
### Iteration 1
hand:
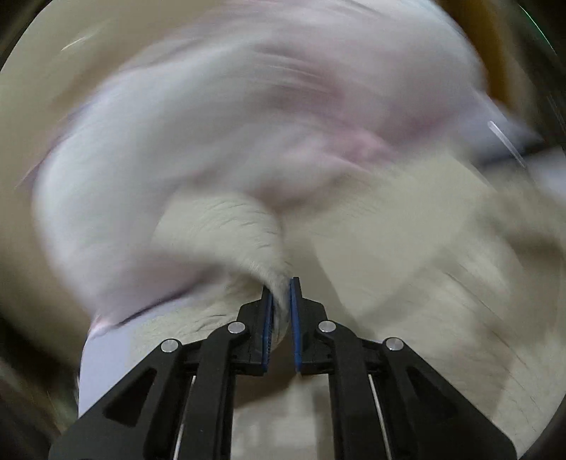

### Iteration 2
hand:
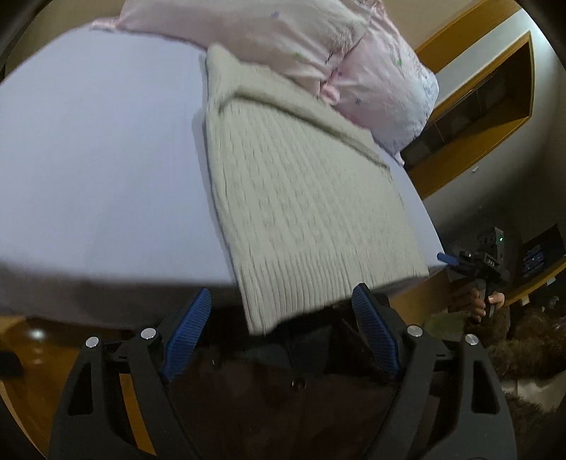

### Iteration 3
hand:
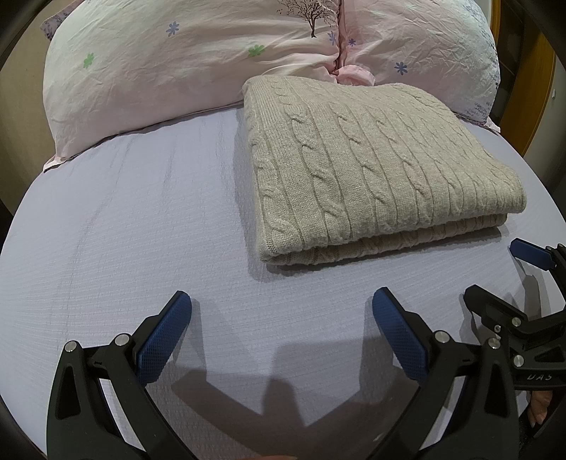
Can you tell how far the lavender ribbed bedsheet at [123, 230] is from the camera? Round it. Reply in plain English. It's about 0.14 metres away.
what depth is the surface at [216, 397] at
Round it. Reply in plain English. The surface at [216, 397] sits about 0.08 metres away.
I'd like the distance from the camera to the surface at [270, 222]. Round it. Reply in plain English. The camera is 0.10 metres from the surface at [270, 222].
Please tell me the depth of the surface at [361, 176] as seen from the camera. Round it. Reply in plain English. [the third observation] The depth is 0.10 metres.
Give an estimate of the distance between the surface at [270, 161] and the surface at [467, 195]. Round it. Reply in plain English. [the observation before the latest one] About 2.29 metres, straight-line.
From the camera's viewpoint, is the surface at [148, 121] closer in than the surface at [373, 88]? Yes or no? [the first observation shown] yes
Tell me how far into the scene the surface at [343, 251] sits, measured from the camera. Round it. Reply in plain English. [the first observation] Around 0.21 metres.
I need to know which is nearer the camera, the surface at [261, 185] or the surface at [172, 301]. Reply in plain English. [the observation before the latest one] The surface at [172, 301] is nearer.
